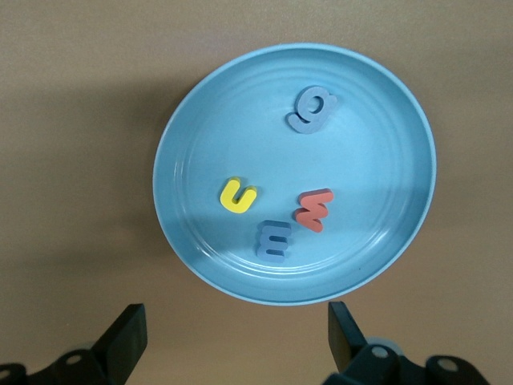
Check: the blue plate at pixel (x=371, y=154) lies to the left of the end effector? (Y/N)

N

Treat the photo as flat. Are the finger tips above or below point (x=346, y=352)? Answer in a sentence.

In the photo, the finger tips are above point (x=346, y=352).

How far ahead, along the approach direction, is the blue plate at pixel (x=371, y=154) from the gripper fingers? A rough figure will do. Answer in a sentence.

The blue plate at pixel (x=371, y=154) lies ahead of the gripper tips, along the gripper axis, by 7 cm.

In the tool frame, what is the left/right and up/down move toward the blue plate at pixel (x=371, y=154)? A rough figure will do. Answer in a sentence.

In the tool frame, pointing the fingers straight at the blue plate at pixel (x=371, y=154) calls for a shift of 10 cm right and 8 cm up.

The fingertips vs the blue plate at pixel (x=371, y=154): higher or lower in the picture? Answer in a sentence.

The fingertips are lower in the picture.

